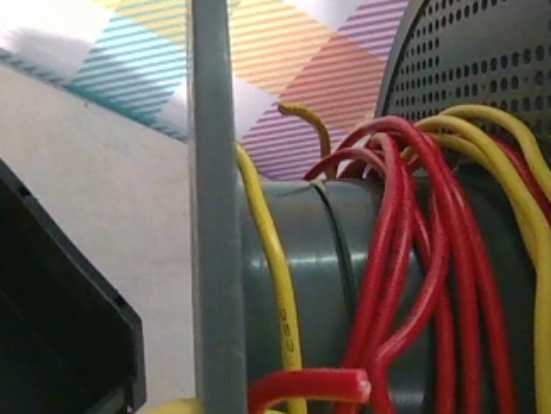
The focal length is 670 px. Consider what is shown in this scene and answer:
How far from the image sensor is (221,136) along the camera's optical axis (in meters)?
0.060

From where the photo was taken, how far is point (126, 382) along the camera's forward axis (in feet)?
1.318

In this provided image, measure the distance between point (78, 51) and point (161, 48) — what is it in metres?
0.075

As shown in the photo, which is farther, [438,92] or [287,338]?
[438,92]

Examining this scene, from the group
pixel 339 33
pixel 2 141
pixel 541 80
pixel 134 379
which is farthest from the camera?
pixel 339 33

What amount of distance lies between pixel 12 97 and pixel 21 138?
45mm

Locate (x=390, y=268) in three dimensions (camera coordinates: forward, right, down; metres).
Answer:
(0.123, 0.021, 0.011)

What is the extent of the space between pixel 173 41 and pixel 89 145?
4.71 inches

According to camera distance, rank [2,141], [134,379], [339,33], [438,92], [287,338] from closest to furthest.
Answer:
[287,338], [438,92], [134,379], [2,141], [339,33]

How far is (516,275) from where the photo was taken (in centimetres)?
12.5

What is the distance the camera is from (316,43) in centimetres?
60.4

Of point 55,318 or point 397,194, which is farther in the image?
point 55,318

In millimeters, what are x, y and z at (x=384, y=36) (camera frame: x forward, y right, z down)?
(604, 97, -153)

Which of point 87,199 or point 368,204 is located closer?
point 368,204

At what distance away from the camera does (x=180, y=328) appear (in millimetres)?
511

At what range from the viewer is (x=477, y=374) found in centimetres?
11.8

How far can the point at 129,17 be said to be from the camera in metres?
0.566

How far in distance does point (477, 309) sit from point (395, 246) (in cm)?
1.8

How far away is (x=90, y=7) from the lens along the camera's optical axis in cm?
55.5

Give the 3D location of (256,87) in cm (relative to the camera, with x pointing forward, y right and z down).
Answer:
(63.3, -1.8, -11.4)

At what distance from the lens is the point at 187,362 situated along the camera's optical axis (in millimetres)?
497

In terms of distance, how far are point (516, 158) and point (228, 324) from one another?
0.093 meters

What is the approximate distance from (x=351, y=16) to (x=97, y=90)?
244 millimetres
